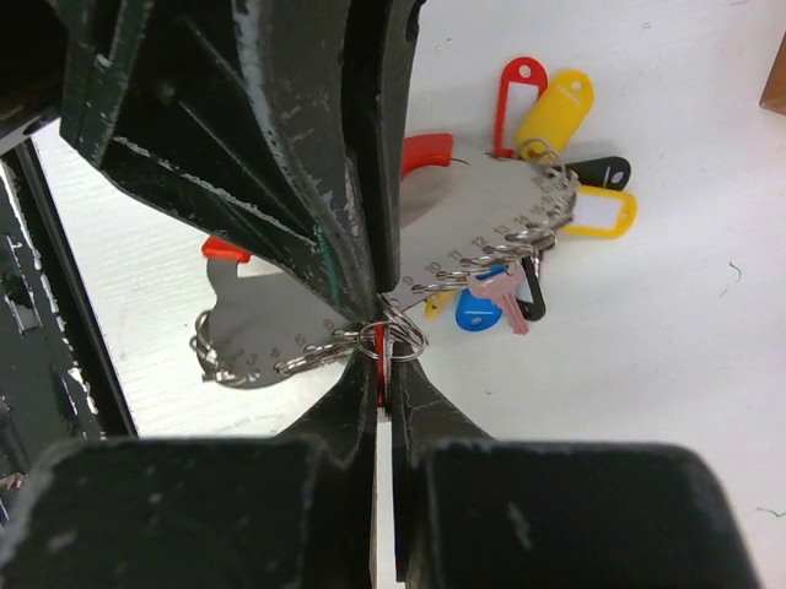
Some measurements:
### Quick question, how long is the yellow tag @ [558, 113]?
approx. 3.6 cm

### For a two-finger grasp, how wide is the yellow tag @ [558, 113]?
approx. 2.1 cm

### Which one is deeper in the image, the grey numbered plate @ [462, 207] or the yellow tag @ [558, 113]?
the yellow tag

